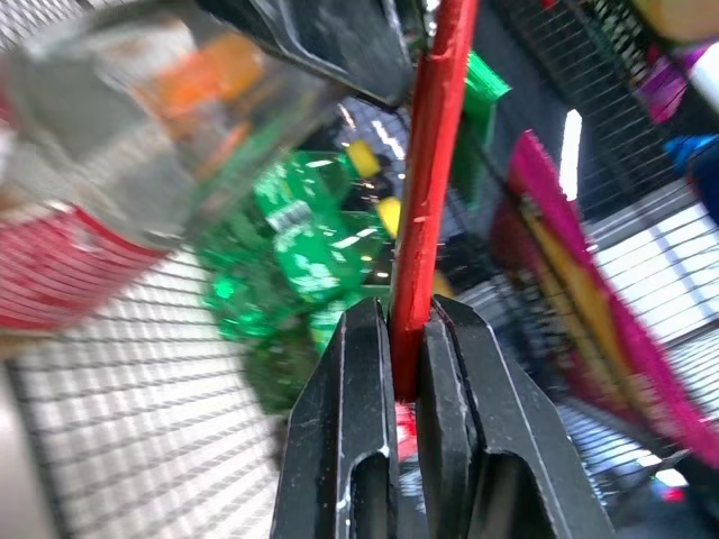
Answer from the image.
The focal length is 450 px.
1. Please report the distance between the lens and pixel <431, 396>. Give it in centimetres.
6.9 centimetres
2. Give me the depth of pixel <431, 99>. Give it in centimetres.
7.2 centimetres
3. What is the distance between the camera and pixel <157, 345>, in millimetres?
245 millimetres
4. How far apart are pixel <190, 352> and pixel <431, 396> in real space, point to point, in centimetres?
23.7 centimetres
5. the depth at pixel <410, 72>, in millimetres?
75 millimetres
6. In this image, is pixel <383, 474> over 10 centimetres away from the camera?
no
